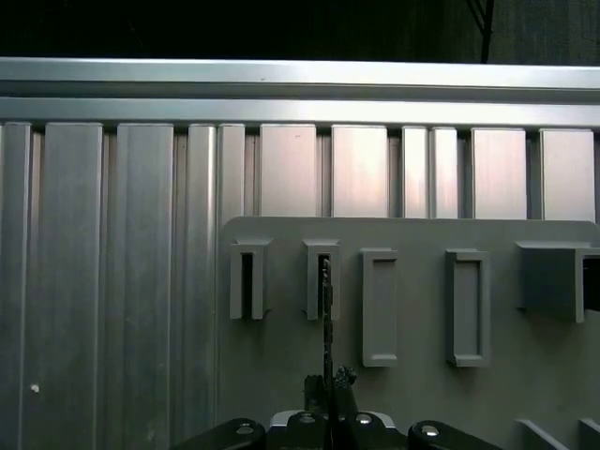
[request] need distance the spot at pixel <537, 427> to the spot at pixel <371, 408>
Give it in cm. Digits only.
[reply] 8.6
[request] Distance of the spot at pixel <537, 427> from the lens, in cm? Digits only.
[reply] 19.1
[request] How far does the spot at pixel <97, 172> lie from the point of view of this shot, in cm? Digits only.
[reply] 20.5
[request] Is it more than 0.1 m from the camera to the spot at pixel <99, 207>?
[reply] yes
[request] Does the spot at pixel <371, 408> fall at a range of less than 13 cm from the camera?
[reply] no
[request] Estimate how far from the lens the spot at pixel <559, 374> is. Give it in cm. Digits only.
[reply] 20.0
